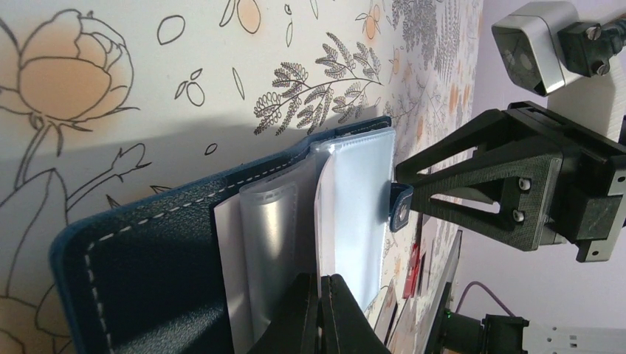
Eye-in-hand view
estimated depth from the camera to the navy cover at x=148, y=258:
6.5 centimeters
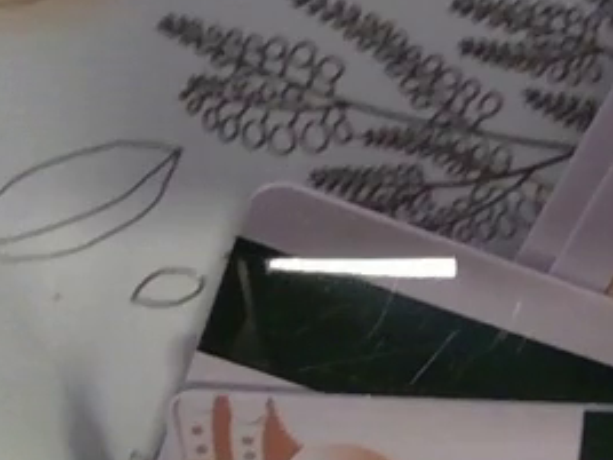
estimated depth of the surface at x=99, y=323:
9.4 centimeters
